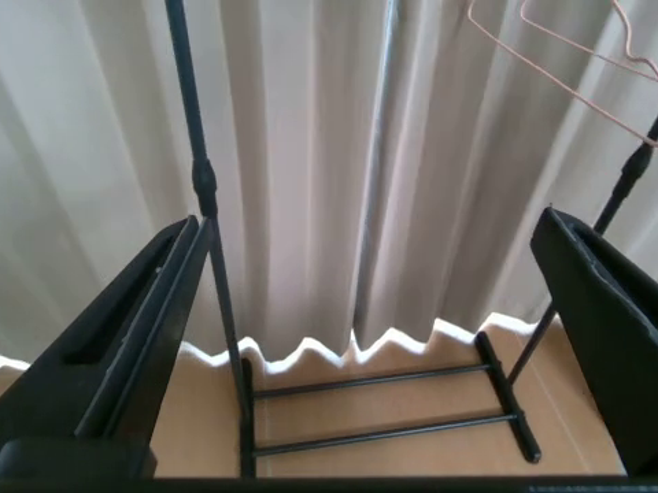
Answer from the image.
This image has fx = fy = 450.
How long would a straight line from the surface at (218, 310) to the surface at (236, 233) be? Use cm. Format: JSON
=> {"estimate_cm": 28.8}
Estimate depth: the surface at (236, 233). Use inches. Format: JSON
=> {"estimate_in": 40.5}
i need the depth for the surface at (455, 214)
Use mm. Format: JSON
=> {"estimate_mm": 1036}
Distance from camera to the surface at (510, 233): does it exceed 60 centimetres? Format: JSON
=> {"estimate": true}
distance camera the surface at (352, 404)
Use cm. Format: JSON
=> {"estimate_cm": 129.2}
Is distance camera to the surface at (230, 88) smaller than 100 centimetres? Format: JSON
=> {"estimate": true}
